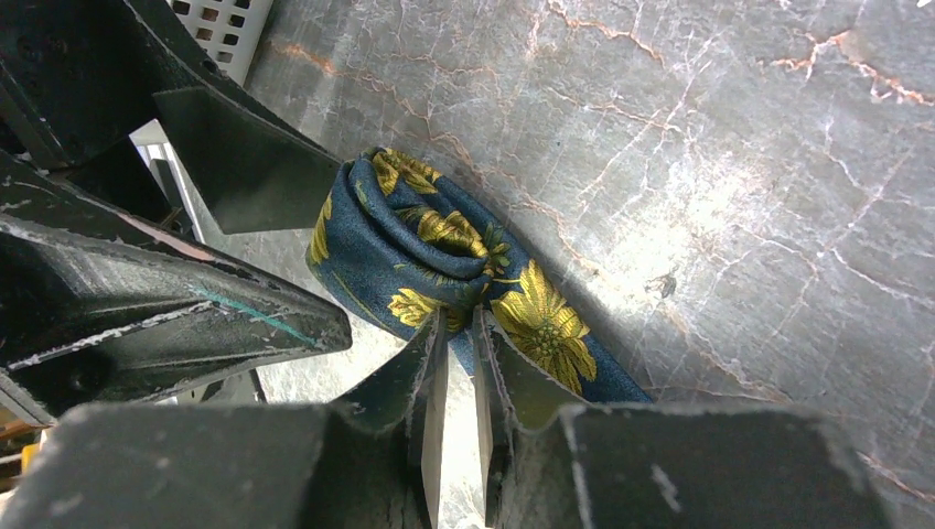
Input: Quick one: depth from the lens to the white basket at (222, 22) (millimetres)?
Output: Depth: 235 millimetres.
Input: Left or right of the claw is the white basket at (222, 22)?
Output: The white basket at (222, 22)? left.
